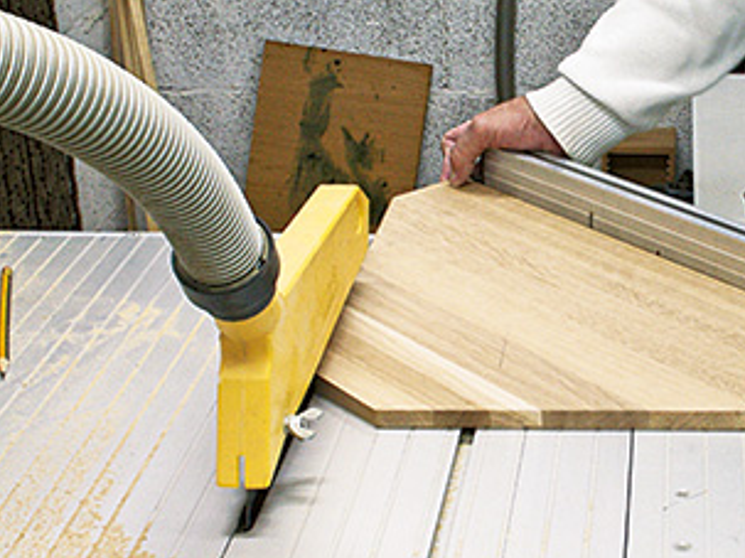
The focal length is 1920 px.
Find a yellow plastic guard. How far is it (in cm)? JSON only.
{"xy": [286, 335], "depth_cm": 155.6}
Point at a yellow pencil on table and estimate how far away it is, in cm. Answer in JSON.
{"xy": [3, 323], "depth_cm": 173.6}
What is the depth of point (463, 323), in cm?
172.5
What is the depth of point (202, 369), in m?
1.687
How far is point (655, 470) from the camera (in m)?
1.546
